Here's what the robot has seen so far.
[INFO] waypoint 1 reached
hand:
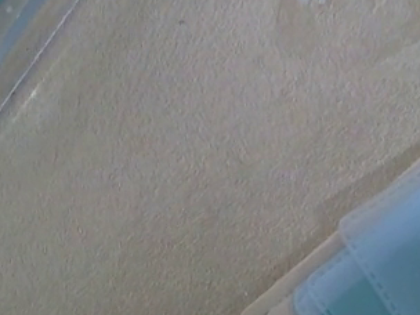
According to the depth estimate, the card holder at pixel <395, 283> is 4.2 inches from the camera.
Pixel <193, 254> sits 4.9 inches from the camera.
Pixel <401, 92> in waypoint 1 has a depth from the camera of 4.3 inches.
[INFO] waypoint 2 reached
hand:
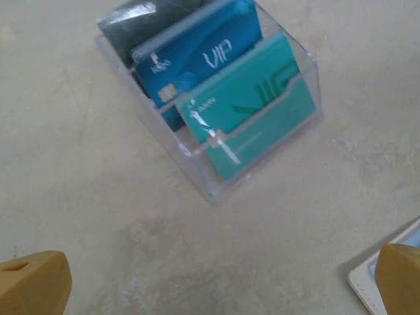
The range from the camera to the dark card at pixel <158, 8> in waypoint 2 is 7.7 inches.
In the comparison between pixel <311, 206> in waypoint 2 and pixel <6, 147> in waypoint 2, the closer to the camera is pixel <311, 206> in waypoint 2.
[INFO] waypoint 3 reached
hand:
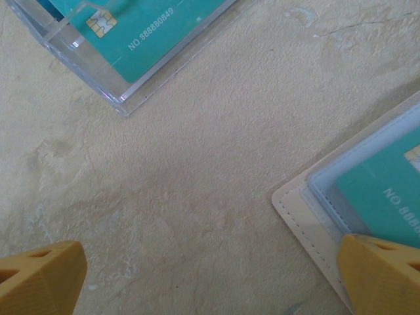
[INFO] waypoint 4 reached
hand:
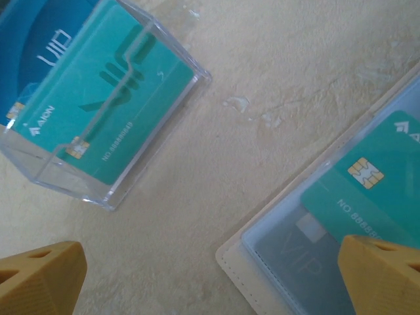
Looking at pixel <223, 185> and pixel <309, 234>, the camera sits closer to pixel <309, 234>.
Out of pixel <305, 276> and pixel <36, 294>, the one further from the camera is pixel <305, 276>.
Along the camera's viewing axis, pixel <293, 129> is 5.3 inches out.
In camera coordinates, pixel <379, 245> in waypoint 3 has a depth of 3.1 inches.
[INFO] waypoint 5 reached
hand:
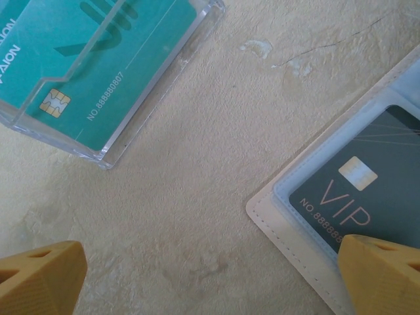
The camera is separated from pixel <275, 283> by 4.2 inches.
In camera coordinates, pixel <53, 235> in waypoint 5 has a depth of 5.5 inches.
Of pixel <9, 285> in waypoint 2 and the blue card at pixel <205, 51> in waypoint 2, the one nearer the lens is pixel <9, 285> in waypoint 2.
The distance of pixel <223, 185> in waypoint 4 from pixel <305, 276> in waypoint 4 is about 2.3 inches.
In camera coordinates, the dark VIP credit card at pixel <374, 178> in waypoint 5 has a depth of 3.8 inches.
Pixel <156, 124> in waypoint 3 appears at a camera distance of 5.1 inches.
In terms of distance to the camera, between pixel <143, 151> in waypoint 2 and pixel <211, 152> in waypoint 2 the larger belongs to pixel <143, 151> in waypoint 2.
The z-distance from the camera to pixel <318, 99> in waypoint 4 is 5.2 inches.
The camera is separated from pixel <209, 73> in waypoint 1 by 4.8 inches.
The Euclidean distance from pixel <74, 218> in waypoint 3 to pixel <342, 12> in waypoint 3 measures 6.5 inches.
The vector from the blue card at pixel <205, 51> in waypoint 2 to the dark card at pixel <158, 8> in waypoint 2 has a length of 1.6 inches.
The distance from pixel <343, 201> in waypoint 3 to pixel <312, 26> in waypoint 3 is 3.2 inches.
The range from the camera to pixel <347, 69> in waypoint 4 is 5.2 inches.
